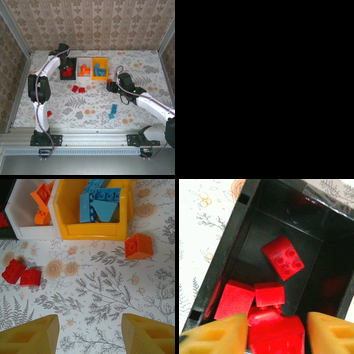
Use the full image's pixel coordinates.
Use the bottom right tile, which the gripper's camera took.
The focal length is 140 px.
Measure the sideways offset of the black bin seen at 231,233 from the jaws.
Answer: Left 3.4 centimetres.
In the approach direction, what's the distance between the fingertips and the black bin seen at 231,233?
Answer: 3.1 centimetres.
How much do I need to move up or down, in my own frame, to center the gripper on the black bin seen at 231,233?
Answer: Up 4.9 centimetres.
